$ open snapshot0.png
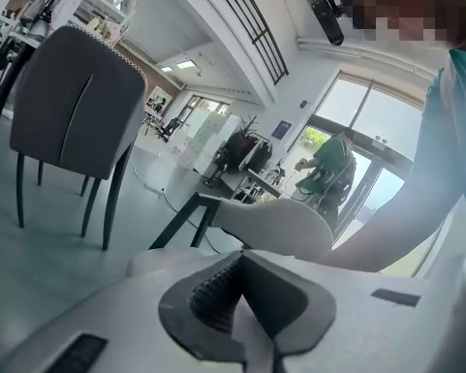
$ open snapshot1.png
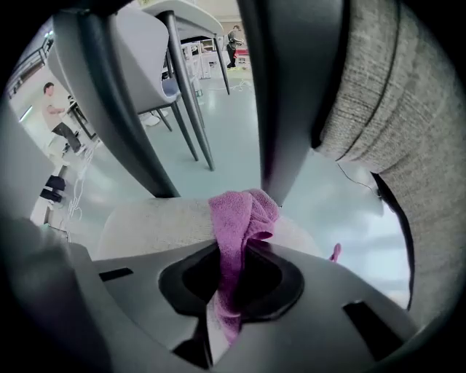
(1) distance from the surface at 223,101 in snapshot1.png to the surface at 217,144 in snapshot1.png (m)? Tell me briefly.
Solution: Roughly 0.73 m in a straight line.
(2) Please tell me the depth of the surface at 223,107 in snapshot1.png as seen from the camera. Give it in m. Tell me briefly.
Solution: Roughly 1.01 m.
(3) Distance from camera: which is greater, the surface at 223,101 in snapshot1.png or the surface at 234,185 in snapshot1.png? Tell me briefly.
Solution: the surface at 223,101 in snapshot1.png
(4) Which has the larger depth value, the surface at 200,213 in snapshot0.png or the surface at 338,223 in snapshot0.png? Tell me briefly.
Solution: The surface at 338,223 in snapshot0.png is further.
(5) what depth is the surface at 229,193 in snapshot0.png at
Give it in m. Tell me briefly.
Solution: Its depth is about 3.25 m.
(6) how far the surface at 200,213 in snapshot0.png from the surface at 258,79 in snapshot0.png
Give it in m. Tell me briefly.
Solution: About 3.05 m, straight-line.
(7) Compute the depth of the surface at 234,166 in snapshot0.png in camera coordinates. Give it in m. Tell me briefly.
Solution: Depth: 3.05 m.
